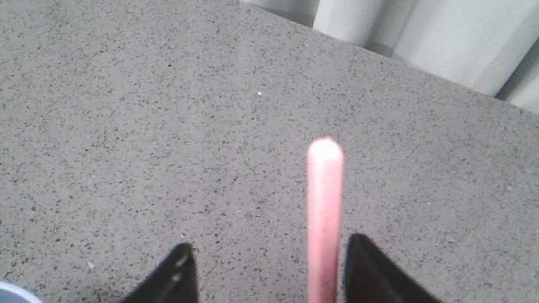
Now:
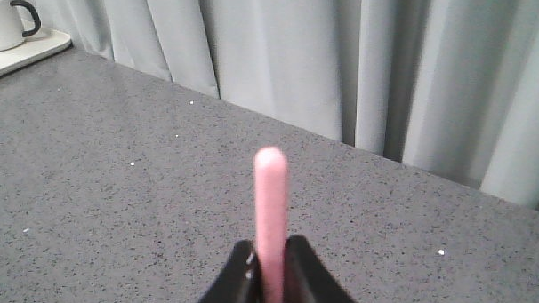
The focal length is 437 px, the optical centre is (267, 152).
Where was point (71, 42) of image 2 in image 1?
out of view
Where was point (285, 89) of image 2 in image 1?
out of view
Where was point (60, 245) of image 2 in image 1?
out of view
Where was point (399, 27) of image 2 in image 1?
out of view
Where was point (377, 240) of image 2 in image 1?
[193, 84]
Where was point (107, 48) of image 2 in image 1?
out of view
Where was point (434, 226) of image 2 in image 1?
[255, 66]
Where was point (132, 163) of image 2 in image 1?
out of view
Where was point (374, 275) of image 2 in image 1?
[184, 121]
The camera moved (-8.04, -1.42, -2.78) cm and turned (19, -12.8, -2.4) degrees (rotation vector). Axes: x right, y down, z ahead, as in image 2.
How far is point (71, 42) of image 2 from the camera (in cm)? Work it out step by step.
Same point in image 1: out of view, so can't triangulate
Estimated depth ≈ 79.5 cm
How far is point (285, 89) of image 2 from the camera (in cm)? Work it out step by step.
Same point in image 1: out of view, so can't triangulate
Estimated depth ≈ 53.9 cm
